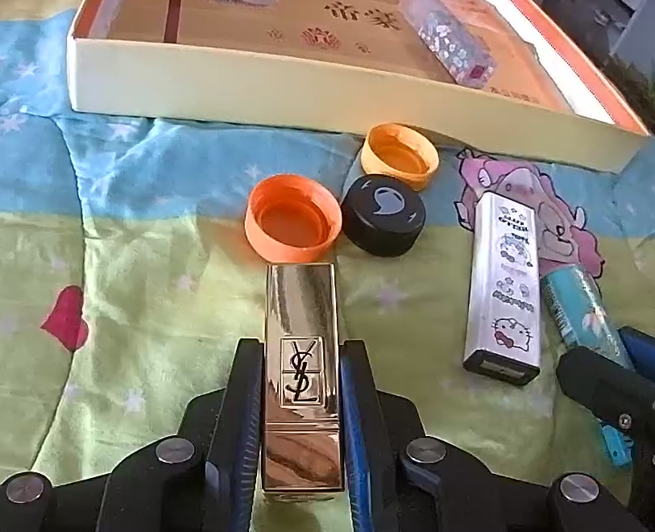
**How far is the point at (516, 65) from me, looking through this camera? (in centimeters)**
30.0 cm

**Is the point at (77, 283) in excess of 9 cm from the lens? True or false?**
true

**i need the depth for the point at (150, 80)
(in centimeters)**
16.1 cm

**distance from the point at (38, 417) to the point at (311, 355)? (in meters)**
0.071 m

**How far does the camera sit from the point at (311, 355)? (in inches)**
4.6 in

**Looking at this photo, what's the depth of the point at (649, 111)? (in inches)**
45.9 in

